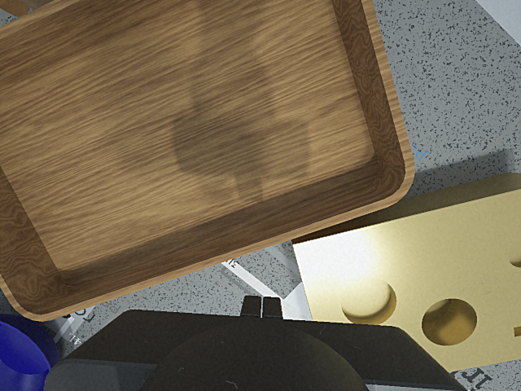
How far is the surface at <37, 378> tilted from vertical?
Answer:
~56 deg.
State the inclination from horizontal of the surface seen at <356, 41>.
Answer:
~90 deg.
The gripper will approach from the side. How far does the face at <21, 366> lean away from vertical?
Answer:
~89 deg.
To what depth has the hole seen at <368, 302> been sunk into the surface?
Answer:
~1.0 cm.
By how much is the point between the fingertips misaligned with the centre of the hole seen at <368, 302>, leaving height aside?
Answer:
~9.9 cm.
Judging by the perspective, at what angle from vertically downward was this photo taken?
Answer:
~10 deg.
